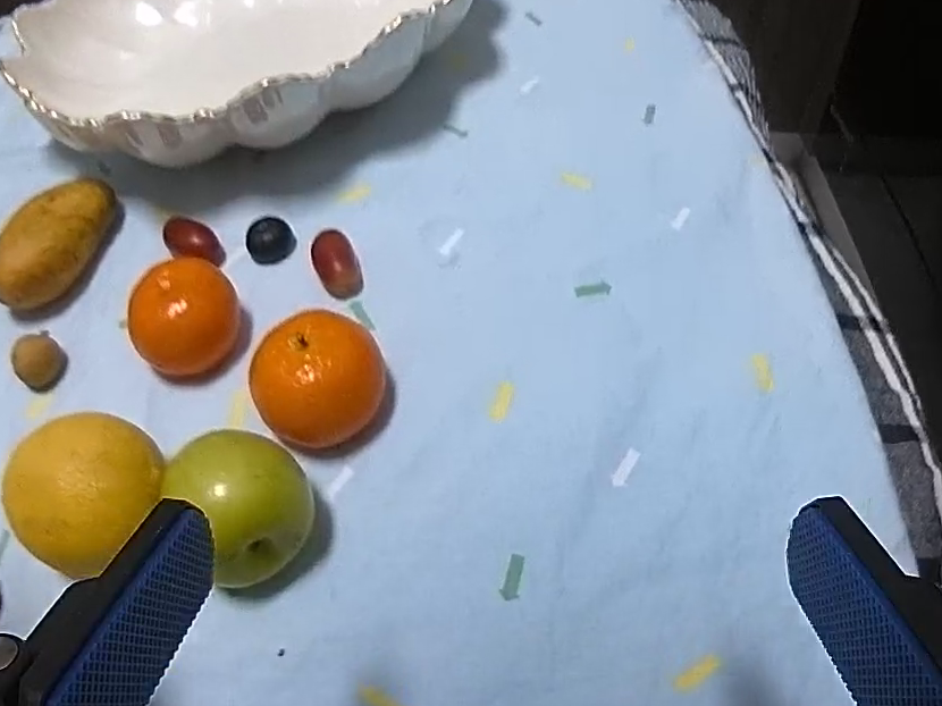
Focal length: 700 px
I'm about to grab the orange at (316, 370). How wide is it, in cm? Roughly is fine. 5 centimetres
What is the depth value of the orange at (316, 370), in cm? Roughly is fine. 22 centimetres
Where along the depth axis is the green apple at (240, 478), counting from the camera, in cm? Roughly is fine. 19 centimetres
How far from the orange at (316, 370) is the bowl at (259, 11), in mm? 312 millimetres
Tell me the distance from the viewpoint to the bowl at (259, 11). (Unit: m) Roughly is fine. 0.42 metres
